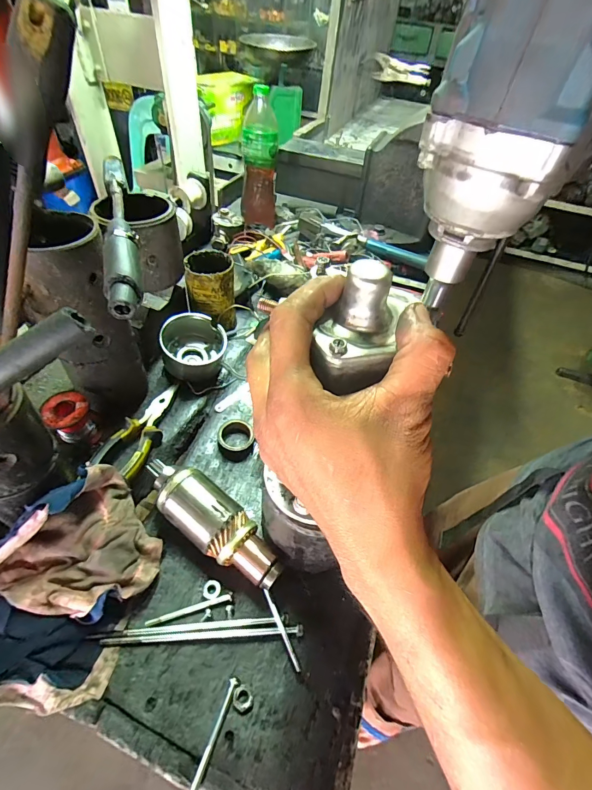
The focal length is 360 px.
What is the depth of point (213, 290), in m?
0.551
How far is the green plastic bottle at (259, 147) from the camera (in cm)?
79.6
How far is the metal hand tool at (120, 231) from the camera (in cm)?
35.3
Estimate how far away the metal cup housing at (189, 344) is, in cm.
53.2
